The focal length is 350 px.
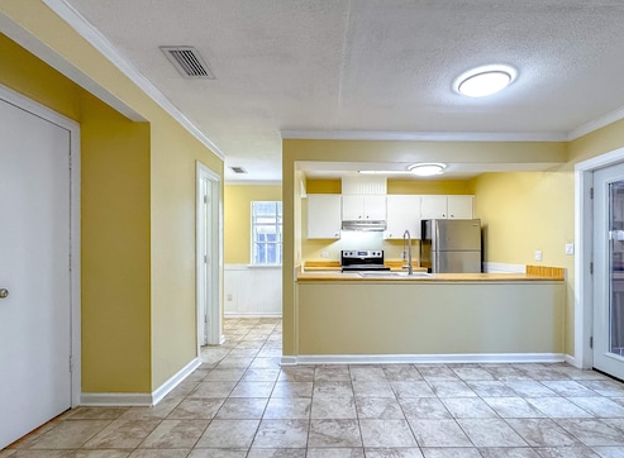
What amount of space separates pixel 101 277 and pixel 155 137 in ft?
3.87

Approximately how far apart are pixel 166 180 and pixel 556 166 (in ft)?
13.1

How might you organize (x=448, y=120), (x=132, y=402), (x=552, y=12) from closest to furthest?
(x=552, y=12) < (x=132, y=402) < (x=448, y=120)

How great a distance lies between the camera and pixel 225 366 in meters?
3.73

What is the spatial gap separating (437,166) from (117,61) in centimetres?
297

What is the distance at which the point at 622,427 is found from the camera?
2147mm

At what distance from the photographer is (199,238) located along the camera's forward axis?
3.87 m

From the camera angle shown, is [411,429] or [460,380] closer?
[411,429]

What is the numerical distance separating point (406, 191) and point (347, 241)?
1329 millimetres

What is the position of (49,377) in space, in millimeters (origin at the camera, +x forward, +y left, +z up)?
(2632, 1848, -1068)

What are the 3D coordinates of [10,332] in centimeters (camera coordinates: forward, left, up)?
(232, 185, -65)

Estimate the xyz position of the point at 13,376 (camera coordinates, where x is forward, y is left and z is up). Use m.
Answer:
(2.33, 1.85, -0.93)

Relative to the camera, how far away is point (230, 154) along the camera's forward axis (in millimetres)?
4747

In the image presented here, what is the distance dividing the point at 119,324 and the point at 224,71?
2054 mm

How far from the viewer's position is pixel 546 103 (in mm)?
2811

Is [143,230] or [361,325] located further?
[361,325]

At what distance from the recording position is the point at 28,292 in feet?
8.06

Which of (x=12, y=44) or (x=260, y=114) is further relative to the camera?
(x=260, y=114)

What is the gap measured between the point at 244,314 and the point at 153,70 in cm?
447

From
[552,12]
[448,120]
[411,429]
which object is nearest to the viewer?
[552,12]

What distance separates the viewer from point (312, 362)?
12.1ft

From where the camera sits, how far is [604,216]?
10.3 feet

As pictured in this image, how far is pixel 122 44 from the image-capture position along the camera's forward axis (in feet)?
7.45
